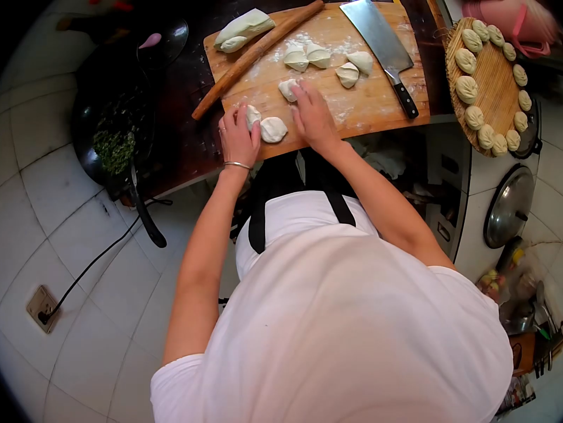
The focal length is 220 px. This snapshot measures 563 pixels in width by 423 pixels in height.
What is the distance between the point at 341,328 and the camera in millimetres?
153

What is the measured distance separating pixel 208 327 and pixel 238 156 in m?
0.312

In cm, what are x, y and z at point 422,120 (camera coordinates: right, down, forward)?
(35.3, -23.8, 43.0)

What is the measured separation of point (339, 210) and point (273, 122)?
9.58 inches

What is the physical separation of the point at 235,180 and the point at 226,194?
3.5 centimetres

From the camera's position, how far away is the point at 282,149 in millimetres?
489

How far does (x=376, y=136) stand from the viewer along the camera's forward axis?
114.8 centimetres

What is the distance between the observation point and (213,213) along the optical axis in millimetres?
368

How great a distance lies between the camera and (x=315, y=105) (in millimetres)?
354

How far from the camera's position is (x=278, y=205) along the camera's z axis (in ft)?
1.346

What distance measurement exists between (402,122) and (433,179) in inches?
24.35

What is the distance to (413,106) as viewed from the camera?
390mm

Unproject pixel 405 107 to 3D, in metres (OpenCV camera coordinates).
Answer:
(0.284, -0.250, 0.402)

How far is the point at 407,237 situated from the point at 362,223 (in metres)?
0.084

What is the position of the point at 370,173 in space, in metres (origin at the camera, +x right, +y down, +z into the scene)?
(0.157, -0.070, 0.358)

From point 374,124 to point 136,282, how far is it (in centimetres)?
96.3

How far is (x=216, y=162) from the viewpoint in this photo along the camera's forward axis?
0.542 m

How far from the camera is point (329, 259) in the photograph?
0.756ft
